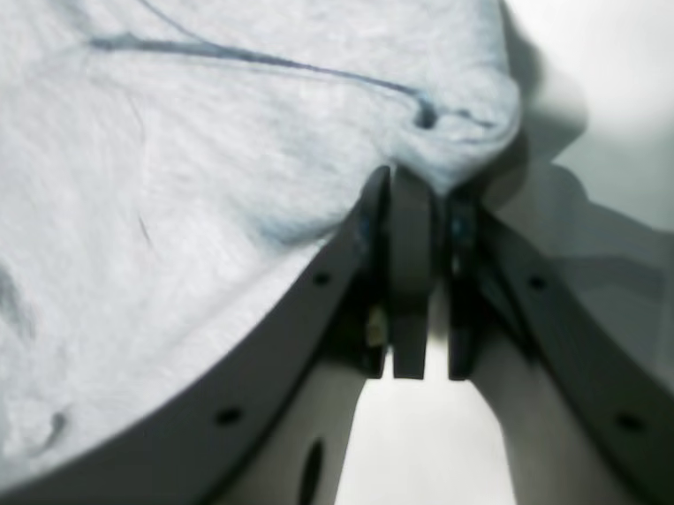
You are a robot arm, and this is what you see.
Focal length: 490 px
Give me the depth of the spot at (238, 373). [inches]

2.7 in.

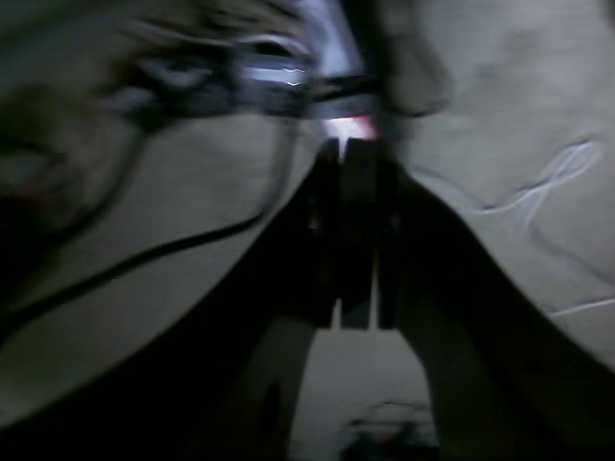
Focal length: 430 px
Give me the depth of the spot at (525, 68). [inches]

22.0 in.

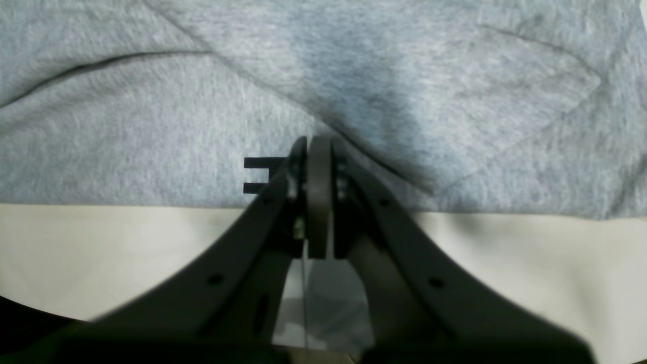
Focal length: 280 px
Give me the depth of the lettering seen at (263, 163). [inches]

5.5 in.

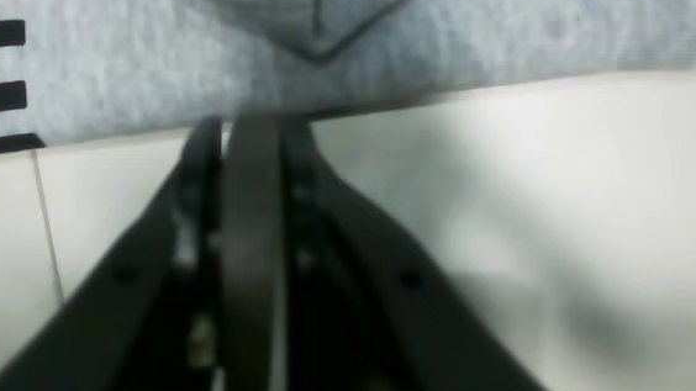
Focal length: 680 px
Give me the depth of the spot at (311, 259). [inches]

3.5 in.

